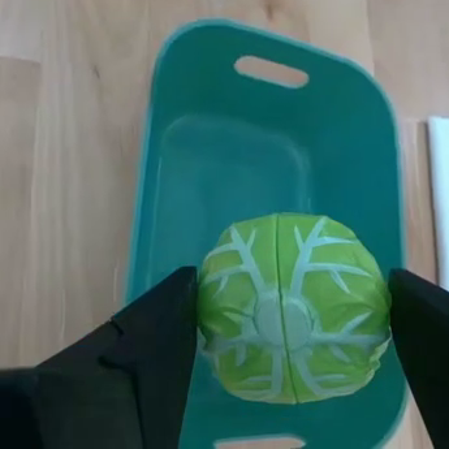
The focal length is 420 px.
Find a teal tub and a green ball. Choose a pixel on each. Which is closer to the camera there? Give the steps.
Teal tub: pixel (176, 151), depth ~ 19.5 cm
Green ball: pixel (293, 307), depth ~ 8.5 cm
Compare the depths: 8.5 < 19.5
Answer: green ball
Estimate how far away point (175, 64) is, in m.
0.16
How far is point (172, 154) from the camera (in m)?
0.19
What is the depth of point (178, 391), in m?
0.08
